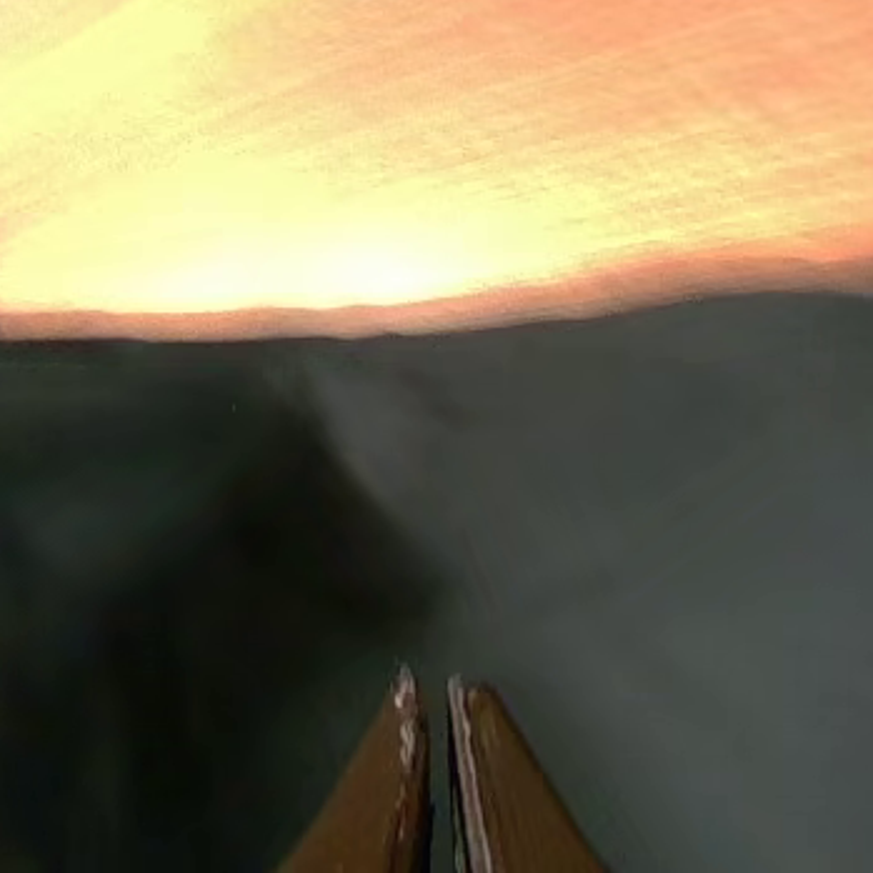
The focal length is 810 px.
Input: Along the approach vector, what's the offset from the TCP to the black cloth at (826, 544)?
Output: 7.8 centimeters
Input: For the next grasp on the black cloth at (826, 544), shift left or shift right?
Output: right
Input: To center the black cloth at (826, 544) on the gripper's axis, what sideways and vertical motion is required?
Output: right 8.0 centimeters, down 2.6 centimeters
